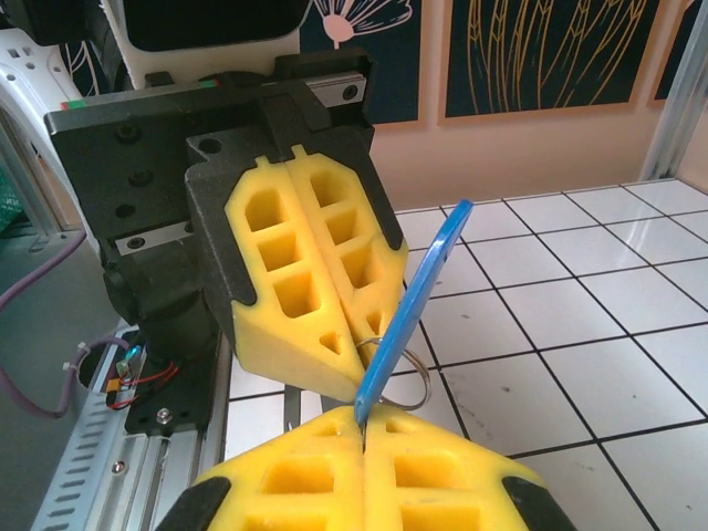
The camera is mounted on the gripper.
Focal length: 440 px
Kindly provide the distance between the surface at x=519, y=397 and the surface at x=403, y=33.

~19.4 inches

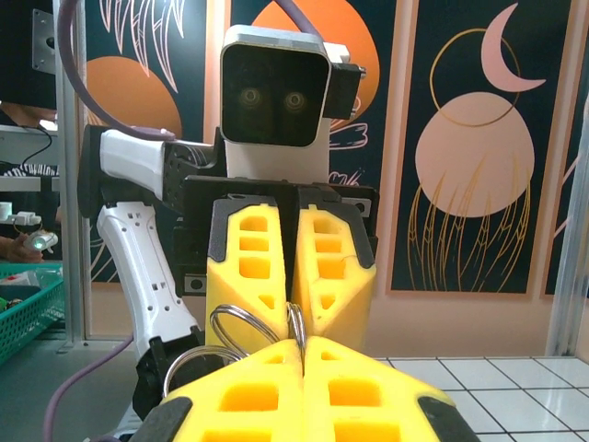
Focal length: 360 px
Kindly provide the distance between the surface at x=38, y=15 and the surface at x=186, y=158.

~24.5 inches

